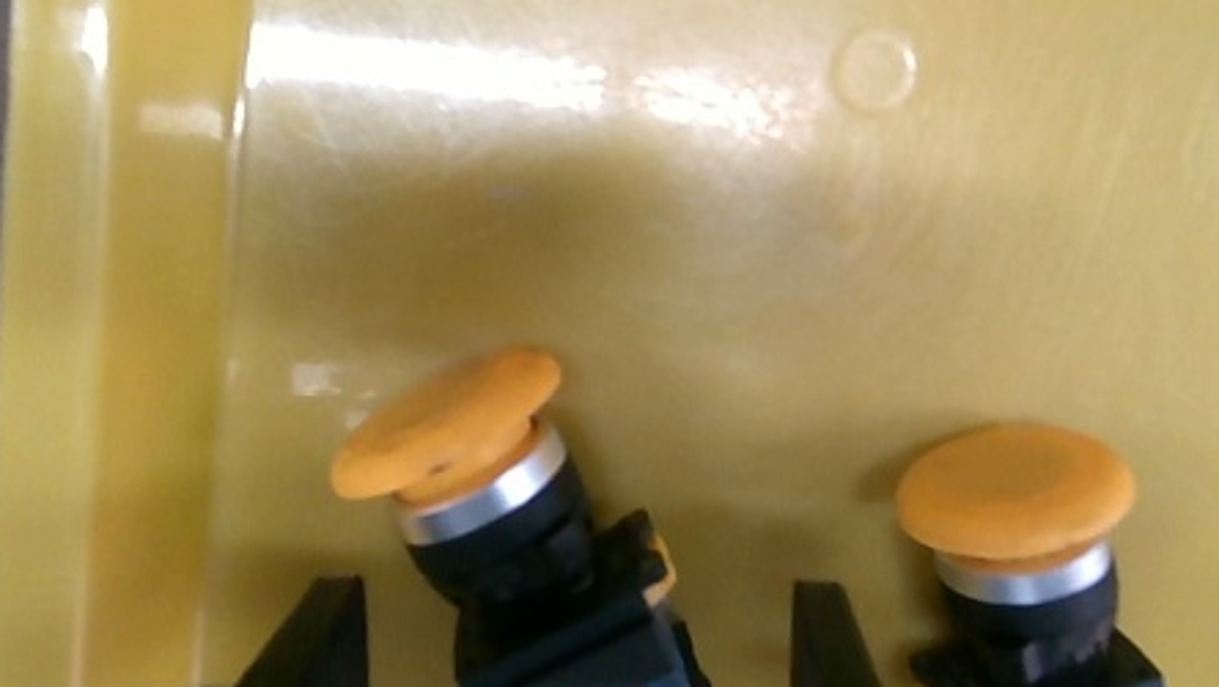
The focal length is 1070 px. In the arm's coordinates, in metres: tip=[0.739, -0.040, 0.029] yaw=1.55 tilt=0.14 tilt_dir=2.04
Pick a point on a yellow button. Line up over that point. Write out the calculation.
Yellow button: at (525, 614)
Spot straight below the gripper: (583, 626)
Gap right in the image ≈ -0.009 m
Gap up in the image ≈ 0.001 m
Image right, in the arm's axes = (cos(yaw), sin(yaw)) = (cos(1.55), sin(1.55)) = (0.021, 1.000)
Image up, in the arm's axes = (-sin(yaw), cos(yaw)) = (-1.000, 0.021)
Move = gap right · image right + gap up · image up = -0.009 · (0.021, 1.000) + 0.001 · (-1.000, 0.021) = (-0.001, -0.009) m
Target = tip + move = (0.739, -0.040) + (-0.001, -0.009) = (0.738, -0.049) m
Distance to move = √((-0.001)² + (-0.009)²) = 0.009 m
Lined up before the move (within 0.02 m)? 0.009 < 0.02, so yes
